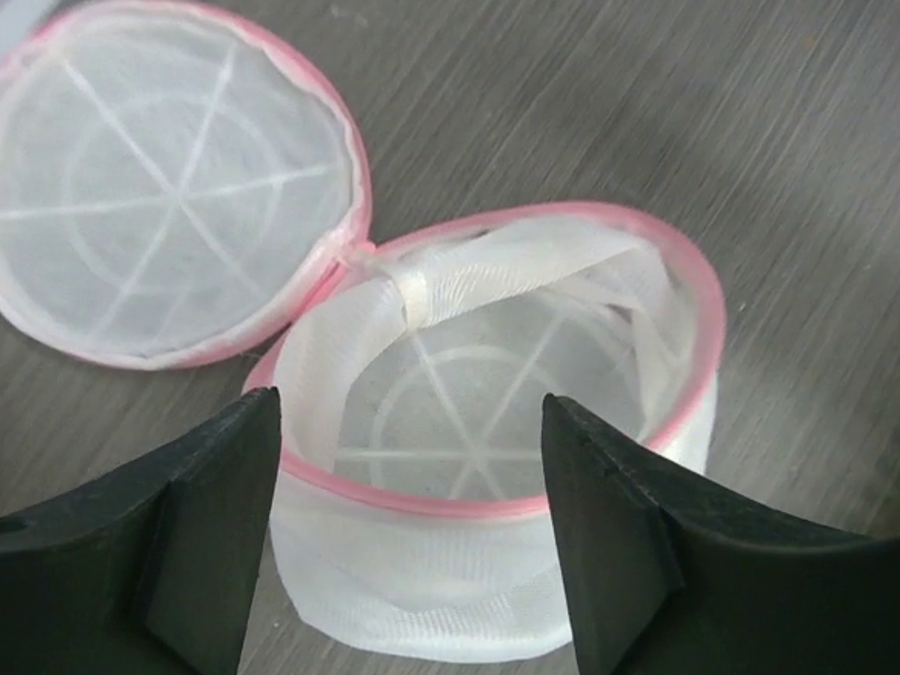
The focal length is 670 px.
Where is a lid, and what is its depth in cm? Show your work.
Location: (163, 180)
Endpoints: (21, 329), (283, 41)
Size in the image = sqrt((283 - 21)**2 + (329 - 41)**2) = 389 px
Real size ~ 15.7 cm
Depth = focal length * real size / size in the image = 670 * 15.7 / 389 = 27.0 cm
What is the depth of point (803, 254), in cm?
30.5
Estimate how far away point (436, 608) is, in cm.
21.5
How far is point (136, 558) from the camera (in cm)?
7.3
